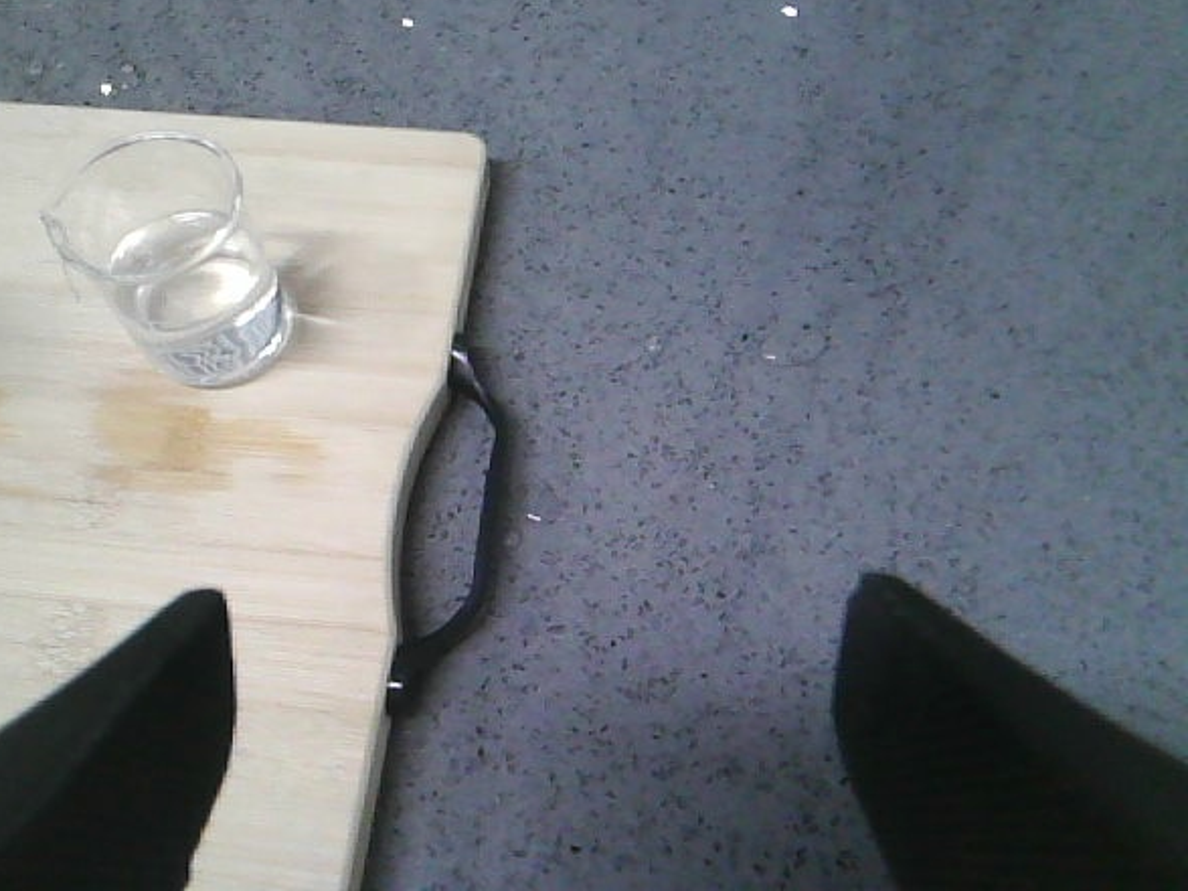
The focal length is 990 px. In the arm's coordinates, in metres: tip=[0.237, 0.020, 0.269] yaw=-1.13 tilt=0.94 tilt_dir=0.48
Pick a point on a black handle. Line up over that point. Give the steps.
Black handle: at (415, 657)
Where the gripper would land: (597, 852)
Error right in the image ≈ -0.044 m
Error up in the image ≈ 0.045 m
Image right, in the arm's axes = (cos(yaw), sin(yaw)) = (cos(-1.13), sin(-1.13)) = (0.427, -0.904)
Image up, in the arm's axes = (-sin(yaw), cos(yaw)) = (0.904, 0.427)
Move = error right * image right + error up * image up = -0.044 * (0.427, -0.904) + 0.045 * (0.904, 0.427) = (0.022, 0.059) m
Target = tip + move = (0.237, 0.020) + (0.022, 0.059) = (0.259, 0.079) m
Length of the move = sqrt(0.022^2 + 0.059^2) = 0.063 m
Already lined up (within 0.02 m)? 0.063 >= 0.02, so no
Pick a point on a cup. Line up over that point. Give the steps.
Cup: at (173, 274)
Where the gripper would land: (597, 852)
Error right in the image ≈ -0.098 m
Error up in the image ≈ 0.128 m
Image right, in the arm's axes = (cos(yaw), sin(yaw)) = (cos(-1.13), sin(-1.13)) = (0.427, -0.904)
Image up, in the arm's axes = (-sin(yaw), cos(yaw)) = (0.904, 0.427)
Move = error right * image right + error up * image up = -0.098 * (0.427, -0.904) + 0.128 * (0.904, 0.427) = (0.074, 0.143) m
Target = tip + move = (0.237, 0.020) + (0.074, 0.143) = (0.311, 0.163) m
Length of the move = sqrt(0.074^2 + 0.143^2) = 0.161 m
Already lined up (within 0.02 m)? 0.161 >= 0.02, so no
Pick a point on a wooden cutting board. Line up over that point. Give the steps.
Wooden cutting board: at (75, 487)
Where the gripper would land: (597, 852)
Error right in the image ≈ -0.140 m
Error up in the image ≈ 0.096 m
Image right, in the arm's axes = (cos(yaw), sin(yaw)) = (cos(-1.13), sin(-1.13)) = (0.427, -0.904)
Image up, in the arm's axes = (-sin(yaw), cos(yaw)) = (0.904, 0.427)
Move = error right * image right + error up * image up = -0.140 * (0.427, -0.904) + 0.096 * (0.904, 0.427) = (0.027, 0.168) m
Target = tip + move = (0.237, 0.020) + (0.027, 0.168) = (0.264, 0.188) m
Length of the move = sqrt(0.027^2 + 0.168^2) = 0.170 m
Already lined up (within 0.02 m)? 0.170 >= 0.02, so no
